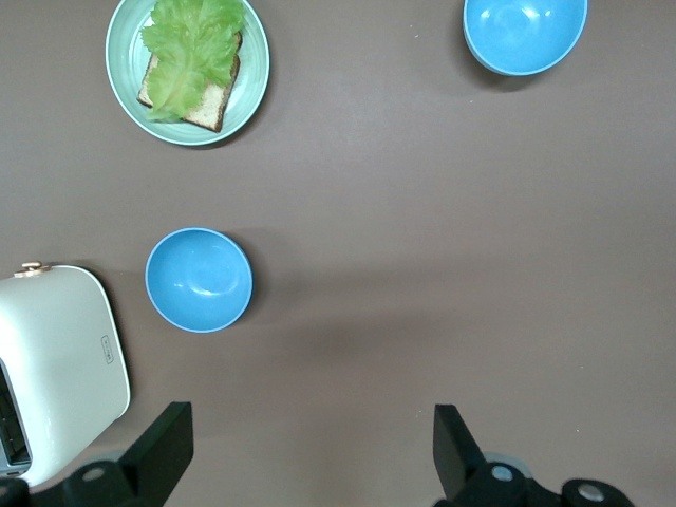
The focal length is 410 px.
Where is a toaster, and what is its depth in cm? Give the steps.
Pixel: (64, 379)
Edge pixels: (64, 265), (64, 466)
Apparent size = 466 - 265 = 201 px
Physical size ~ 24.5 cm
Depth = focal length * physical size / apparent size = 410 * 24.5 / 201 = 50.0 cm
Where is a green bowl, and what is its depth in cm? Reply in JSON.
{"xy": [128, 57], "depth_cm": 50.4}
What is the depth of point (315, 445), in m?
0.604
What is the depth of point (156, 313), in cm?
57.5
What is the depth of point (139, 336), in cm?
58.2
